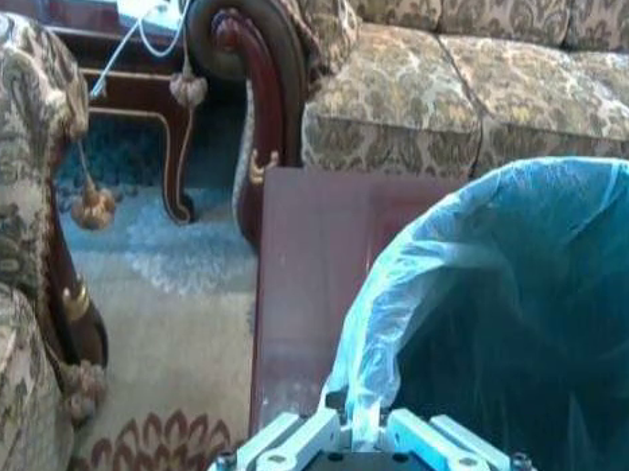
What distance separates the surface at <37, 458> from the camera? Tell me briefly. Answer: Close to 0.74 m.
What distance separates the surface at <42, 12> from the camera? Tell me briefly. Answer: Close to 1.24 m.
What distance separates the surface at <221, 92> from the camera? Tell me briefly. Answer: Close to 1.28 m.
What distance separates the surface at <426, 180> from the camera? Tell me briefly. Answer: Close to 0.88 m.
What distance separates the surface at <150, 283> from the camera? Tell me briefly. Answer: Close to 1.31 m.
